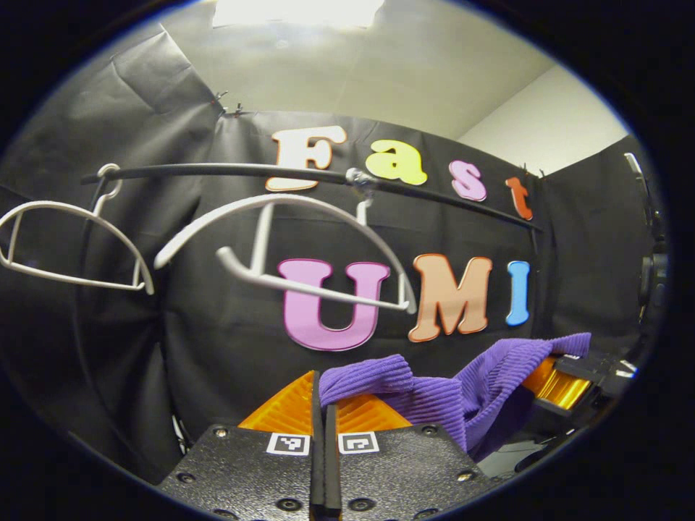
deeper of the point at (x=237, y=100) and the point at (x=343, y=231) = the point at (x=237, y=100)
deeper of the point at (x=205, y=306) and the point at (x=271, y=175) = the point at (x=205, y=306)
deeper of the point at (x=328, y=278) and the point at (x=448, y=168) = the point at (x=448, y=168)
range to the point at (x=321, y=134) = 70.7 centimetres
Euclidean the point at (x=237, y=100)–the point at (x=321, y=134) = 136.7 centimetres
